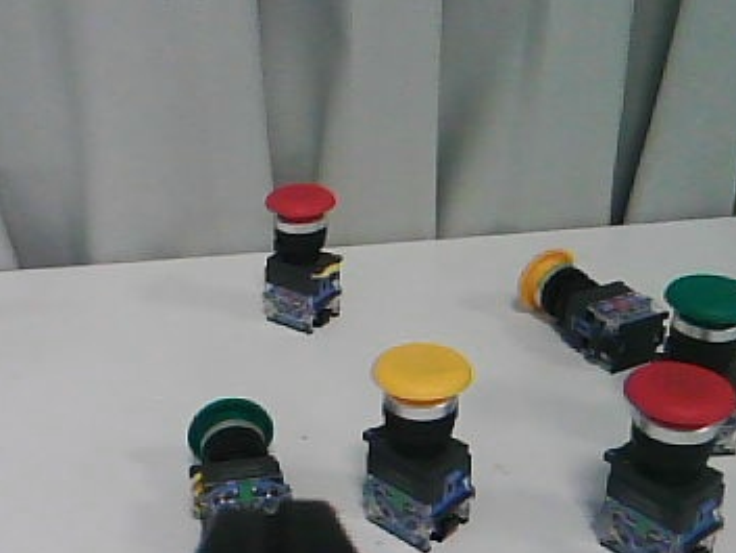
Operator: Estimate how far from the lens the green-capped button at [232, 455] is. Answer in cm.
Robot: About 41.8 cm.
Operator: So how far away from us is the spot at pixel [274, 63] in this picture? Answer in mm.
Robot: About 635 mm.
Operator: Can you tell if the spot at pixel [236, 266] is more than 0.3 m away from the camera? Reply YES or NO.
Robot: YES.
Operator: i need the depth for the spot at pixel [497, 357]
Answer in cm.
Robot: About 54.6 cm.
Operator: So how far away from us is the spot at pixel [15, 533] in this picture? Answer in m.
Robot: About 0.414 m.
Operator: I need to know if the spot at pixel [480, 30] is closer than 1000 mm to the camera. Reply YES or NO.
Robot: YES.
